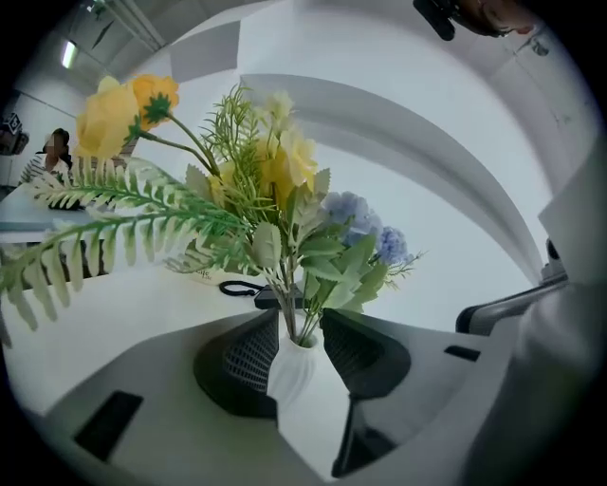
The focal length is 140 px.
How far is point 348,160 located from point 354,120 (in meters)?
0.189

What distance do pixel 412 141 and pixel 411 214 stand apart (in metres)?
0.297

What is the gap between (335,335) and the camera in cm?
8.0

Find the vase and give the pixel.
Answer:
[296,371]

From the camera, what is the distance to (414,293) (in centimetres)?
45.0

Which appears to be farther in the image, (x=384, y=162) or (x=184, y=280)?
(x=384, y=162)

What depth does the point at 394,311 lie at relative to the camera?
0.455 m

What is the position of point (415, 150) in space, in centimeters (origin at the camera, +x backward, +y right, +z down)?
(-44.4, 47.4, -37.7)

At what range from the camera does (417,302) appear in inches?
17.70

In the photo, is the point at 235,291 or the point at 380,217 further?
the point at 380,217

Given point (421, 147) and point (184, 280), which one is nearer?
point (184, 280)

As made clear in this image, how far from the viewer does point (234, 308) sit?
318mm

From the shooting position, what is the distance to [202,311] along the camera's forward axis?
265 millimetres

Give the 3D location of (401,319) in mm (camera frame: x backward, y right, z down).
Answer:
(-453, 390, 309)

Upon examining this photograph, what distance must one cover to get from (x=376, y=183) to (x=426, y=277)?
16.27 inches

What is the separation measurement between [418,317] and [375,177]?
586 millimetres

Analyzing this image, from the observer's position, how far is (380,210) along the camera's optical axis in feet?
1.498

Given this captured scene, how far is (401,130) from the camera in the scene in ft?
1.281
